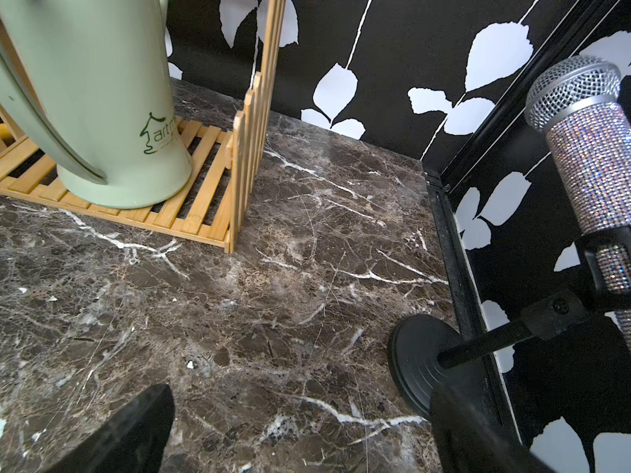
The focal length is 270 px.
The z-distance from the camera to the point at (8, 315) is 9 inches.
Looking through the camera, the black round-footed stand at (426, 360) is about 12 inches away.
Between the point at (122, 240) and the point at (247, 31), the object deeper in the scene is the point at (247, 31).
The segment joining the point at (417, 185) and the black round-footed stand at (426, 360) has a length of 13 inches.
